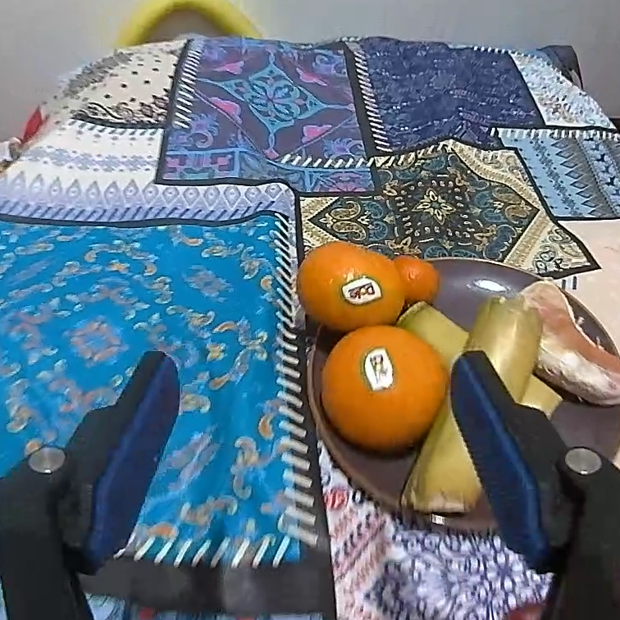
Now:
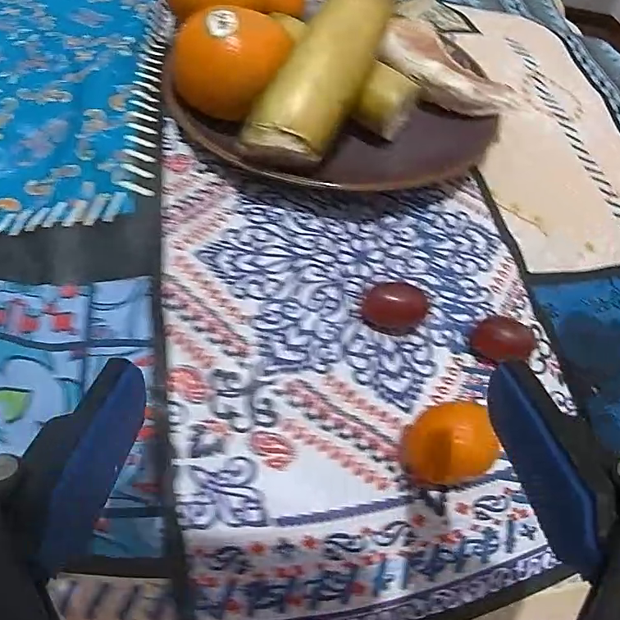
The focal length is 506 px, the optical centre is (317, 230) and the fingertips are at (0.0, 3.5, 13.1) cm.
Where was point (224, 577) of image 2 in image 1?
out of view
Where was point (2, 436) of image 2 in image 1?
out of view
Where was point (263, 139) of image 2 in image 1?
[428, 502]
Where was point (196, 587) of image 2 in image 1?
out of view
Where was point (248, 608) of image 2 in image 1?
out of view
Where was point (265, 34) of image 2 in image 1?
[421, 378]
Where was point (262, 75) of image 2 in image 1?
[421, 422]
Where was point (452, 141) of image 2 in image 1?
[587, 434]
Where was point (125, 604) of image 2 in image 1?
out of view
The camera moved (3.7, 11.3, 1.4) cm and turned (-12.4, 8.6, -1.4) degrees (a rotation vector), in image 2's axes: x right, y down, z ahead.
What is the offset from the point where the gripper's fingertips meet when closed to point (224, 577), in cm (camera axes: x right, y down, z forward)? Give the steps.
In image 1: out of view, so can't triangulate
Depth ~ 13.0 cm
Right of the camera ~ -2.9 cm
Down from the camera ~ 11.0 cm
From the fingertips = (right, down, depth) - fingertips = (-2.9, 11.0, 13.0) - (0.0, 3.5, 13.1) = (-2.9, 7.5, -0.1) cm
If I closed now, would that point be between the fingertips? no
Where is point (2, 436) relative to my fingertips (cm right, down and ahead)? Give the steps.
In image 1: out of view, so can't triangulate
Depth ~ 13.8 cm
Right of the camera ~ -10.8 cm
Down from the camera ~ 7.1 cm
From the fingertips = (right, down, depth) - fingertips = (-10.8, 7.1, 13.8) - (0.0, 3.5, 13.1) = (-10.8, 3.6, 0.7) cm
If I closed now, would that point be between the fingertips? no
